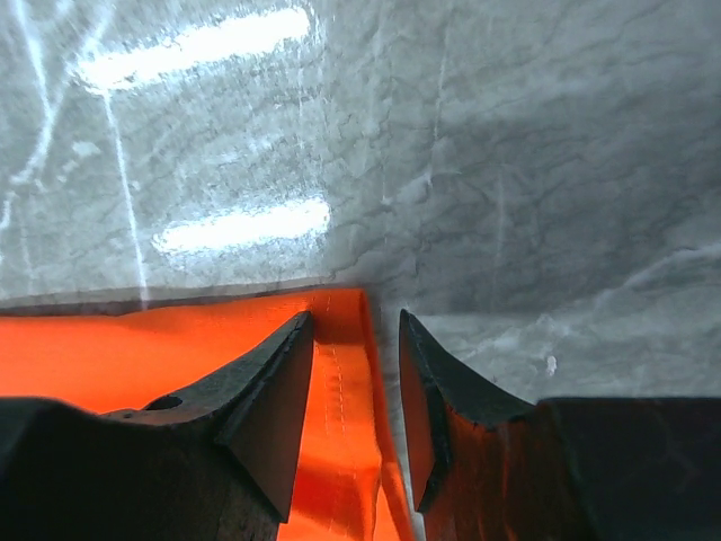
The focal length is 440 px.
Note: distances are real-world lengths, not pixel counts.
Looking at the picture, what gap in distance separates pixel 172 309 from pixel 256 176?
0.066m

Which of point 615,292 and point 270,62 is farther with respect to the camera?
point 615,292

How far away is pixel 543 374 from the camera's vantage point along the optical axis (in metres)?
0.164

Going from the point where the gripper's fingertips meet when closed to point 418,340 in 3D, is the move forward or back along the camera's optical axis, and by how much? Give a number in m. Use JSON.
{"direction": "back", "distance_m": 0.035}

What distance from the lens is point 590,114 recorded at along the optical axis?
0.390 ft

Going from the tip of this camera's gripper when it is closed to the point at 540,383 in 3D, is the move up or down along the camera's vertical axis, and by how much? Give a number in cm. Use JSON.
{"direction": "down", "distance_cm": 2.5}

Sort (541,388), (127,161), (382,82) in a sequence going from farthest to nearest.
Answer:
(541,388) → (127,161) → (382,82)

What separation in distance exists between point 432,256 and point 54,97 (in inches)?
5.02

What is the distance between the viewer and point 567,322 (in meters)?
0.152

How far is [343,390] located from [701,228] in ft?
0.423

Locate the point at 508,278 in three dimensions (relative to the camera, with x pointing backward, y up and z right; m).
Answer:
(-0.146, -0.003, 0.046)

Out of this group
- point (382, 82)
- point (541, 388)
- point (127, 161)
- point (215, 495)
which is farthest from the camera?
point (541, 388)

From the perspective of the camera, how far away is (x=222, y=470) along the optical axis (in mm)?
64

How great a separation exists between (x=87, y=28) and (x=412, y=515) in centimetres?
22.2

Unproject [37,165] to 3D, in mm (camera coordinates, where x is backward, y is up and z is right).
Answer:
(-146, 35, -111)

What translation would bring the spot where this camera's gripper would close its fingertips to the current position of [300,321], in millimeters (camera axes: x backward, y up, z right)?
(13, 2, -16)

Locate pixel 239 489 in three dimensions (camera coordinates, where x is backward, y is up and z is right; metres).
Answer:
(-0.072, -0.036, -0.021)

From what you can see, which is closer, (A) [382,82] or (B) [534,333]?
(A) [382,82]

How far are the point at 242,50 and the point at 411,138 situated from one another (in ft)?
0.173

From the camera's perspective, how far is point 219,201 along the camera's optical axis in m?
0.145

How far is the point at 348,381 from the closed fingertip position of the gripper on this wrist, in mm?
29

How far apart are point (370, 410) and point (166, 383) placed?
3.29 inches

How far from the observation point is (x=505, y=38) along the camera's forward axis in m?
0.113

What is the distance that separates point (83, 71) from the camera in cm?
12.9

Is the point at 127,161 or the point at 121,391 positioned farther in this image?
the point at 121,391

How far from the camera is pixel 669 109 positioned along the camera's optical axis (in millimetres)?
116

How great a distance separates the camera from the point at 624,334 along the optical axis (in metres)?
0.151
